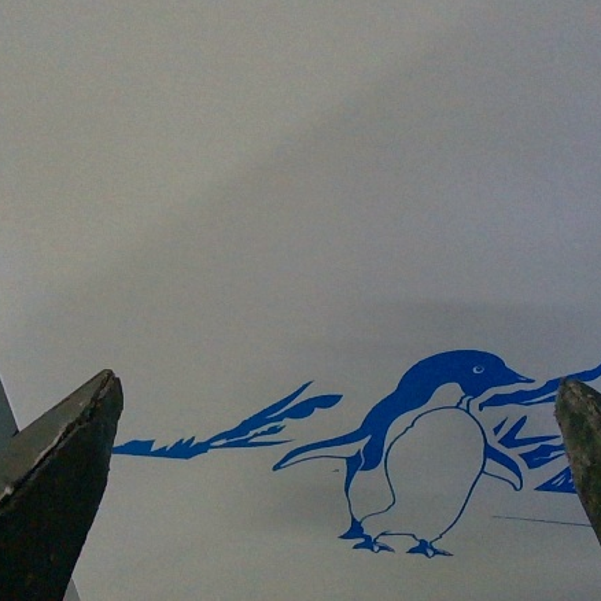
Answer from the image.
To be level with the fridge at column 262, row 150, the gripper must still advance 106 mm.
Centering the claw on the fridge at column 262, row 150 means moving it 18 mm left and 15 mm up.
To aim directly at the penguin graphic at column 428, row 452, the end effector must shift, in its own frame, down.
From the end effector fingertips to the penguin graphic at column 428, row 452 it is 160 mm.
